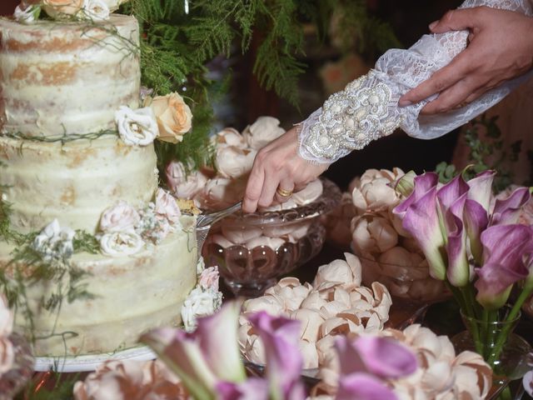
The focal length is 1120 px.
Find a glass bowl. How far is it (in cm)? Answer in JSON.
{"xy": [267, 243], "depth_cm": 178.5}
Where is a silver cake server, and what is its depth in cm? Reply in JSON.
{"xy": [210, 221], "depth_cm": 163.4}
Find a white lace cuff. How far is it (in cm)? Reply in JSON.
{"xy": [350, 120], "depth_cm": 162.9}
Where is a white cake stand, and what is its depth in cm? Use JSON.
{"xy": [90, 360], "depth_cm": 142.6}
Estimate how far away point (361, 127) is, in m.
1.63
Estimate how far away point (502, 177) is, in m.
2.05
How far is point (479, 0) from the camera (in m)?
1.68
